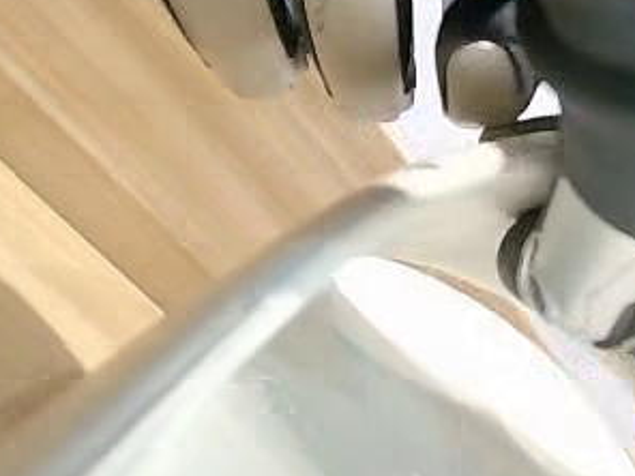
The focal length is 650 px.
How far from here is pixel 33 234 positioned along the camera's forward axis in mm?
119

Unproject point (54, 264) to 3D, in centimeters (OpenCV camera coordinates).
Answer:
(-4.5, 0.4, 12.1)

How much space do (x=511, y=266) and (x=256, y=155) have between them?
6.1 centimetres

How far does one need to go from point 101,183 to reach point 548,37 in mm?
90

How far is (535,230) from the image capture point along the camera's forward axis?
0.314 feet

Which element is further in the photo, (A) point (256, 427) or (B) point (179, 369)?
(A) point (256, 427)

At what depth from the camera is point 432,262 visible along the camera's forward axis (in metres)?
0.112

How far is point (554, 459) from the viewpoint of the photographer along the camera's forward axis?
168 mm

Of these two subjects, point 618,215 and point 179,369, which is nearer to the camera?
point 618,215

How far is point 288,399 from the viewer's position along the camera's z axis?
0.549ft

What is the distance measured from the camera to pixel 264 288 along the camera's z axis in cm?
11.0

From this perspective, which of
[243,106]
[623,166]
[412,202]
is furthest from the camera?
[243,106]

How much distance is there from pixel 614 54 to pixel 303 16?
2.14 inches

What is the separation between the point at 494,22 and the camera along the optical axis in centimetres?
8.9

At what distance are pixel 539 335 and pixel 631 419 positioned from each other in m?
0.034

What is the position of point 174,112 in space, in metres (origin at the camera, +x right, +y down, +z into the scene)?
(-0.027, -0.025, 0.129)

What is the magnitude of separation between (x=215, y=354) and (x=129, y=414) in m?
0.014

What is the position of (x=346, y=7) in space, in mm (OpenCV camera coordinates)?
(4, -34, 91)

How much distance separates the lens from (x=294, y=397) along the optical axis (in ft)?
0.552

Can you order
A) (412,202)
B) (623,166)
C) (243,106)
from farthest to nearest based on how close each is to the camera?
1. (243,106)
2. (412,202)
3. (623,166)

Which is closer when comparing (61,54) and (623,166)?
(623,166)

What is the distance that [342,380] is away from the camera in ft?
0.561
